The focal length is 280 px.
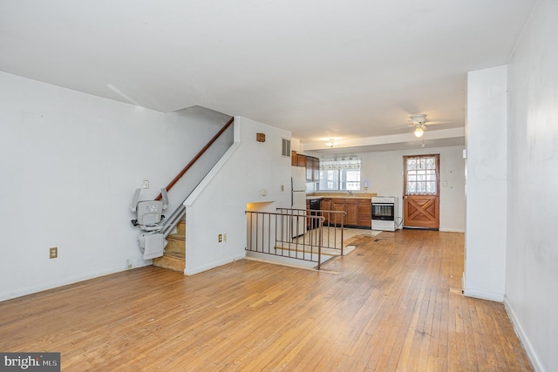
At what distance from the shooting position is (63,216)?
3408 millimetres

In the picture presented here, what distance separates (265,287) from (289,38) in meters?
2.68

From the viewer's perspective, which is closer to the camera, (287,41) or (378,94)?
(287,41)

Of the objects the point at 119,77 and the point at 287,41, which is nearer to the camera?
the point at 287,41

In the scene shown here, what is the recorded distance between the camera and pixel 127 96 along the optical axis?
3.72 m

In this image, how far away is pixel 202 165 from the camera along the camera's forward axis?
5461 millimetres

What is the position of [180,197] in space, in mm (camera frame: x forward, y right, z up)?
(5039, -1744, -202)

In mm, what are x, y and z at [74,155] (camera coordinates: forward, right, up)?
(3496, -2522, 376)

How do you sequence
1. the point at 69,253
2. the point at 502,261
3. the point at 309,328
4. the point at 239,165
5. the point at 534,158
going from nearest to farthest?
the point at 534,158 → the point at 309,328 → the point at 502,261 → the point at 69,253 → the point at 239,165

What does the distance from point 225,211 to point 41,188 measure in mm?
2298

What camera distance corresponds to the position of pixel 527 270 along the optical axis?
81.7 inches

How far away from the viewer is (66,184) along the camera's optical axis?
11.3 feet

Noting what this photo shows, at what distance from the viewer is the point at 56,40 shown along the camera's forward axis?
7.57 ft

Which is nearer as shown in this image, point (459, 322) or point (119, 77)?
point (459, 322)

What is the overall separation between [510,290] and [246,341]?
97.0 inches

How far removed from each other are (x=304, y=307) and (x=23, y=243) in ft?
10.2

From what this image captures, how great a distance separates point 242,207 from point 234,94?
1.99 m

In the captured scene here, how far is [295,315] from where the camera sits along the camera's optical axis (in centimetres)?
266

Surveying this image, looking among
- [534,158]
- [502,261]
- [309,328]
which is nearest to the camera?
[534,158]

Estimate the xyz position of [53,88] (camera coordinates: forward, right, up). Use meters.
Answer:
(3.33, -2.65, 1.15)

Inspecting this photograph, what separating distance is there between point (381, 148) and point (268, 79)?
16.8 ft

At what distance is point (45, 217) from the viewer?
326cm

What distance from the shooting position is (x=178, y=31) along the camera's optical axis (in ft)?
7.10
